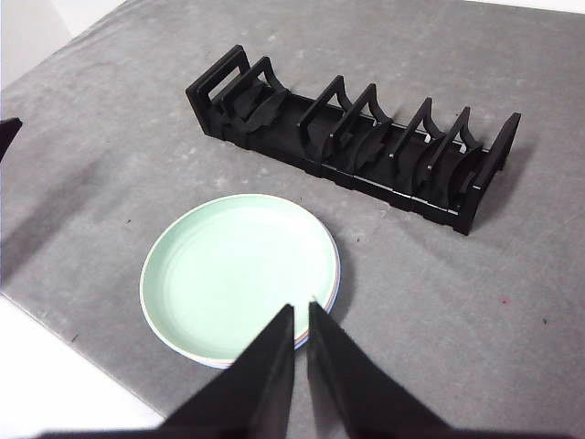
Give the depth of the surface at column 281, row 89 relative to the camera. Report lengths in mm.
The surface at column 281, row 89 sits about 617 mm away.
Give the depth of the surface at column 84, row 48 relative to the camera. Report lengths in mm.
The surface at column 84, row 48 sits about 850 mm away.
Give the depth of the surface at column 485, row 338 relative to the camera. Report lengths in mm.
The surface at column 485, row 338 sits about 384 mm away.
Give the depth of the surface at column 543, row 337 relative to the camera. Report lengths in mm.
The surface at column 543, row 337 sits about 377 mm away.
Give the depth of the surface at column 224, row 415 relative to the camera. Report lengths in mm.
The surface at column 224, row 415 sits about 69 mm away.
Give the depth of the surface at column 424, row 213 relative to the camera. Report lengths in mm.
The surface at column 424, row 213 sits about 471 mm away.
